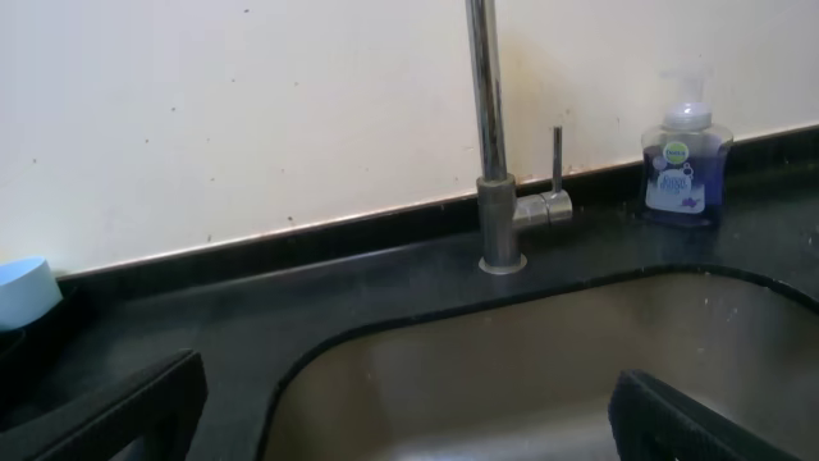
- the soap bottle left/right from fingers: 27 centimeters to the right
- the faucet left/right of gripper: right
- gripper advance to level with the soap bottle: 34 centimeters
